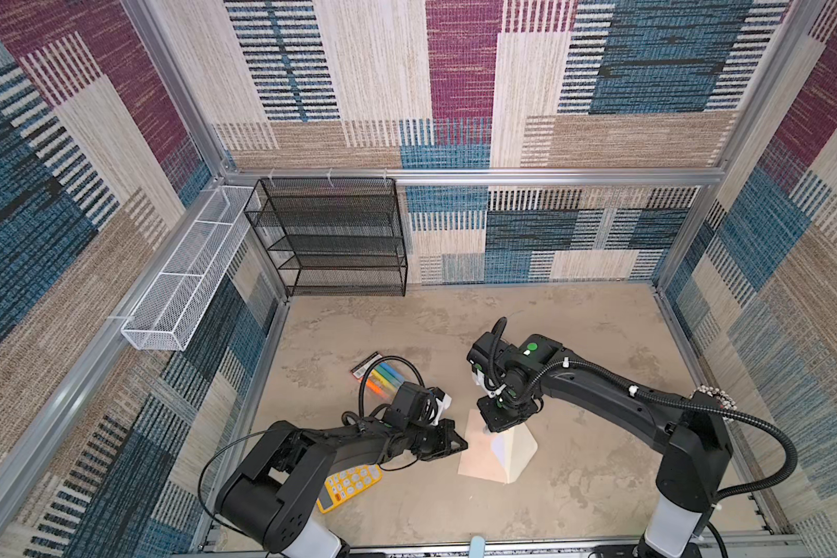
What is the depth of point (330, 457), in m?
0.485
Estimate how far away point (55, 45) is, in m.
0.562
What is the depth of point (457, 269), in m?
1.216
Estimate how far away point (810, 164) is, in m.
0.727
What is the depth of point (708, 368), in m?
1.049
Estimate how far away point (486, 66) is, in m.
0.783
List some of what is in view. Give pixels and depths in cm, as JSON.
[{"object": "black mesh shelf rack", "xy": [324, 236], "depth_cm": 111.2}, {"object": "white wire basket", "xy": [165, 317], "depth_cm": 71.1}]
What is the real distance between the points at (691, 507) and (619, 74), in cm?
79.7
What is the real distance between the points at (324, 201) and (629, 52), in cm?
75.7
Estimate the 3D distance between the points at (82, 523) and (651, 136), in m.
1.285
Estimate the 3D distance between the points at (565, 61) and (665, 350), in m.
0.749
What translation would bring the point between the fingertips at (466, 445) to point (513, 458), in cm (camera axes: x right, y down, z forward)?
10.7, 3.1, 0.7
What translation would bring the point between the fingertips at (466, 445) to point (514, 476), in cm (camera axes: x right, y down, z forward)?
10.4, 6.1, -2.2
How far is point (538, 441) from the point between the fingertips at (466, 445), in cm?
16.2
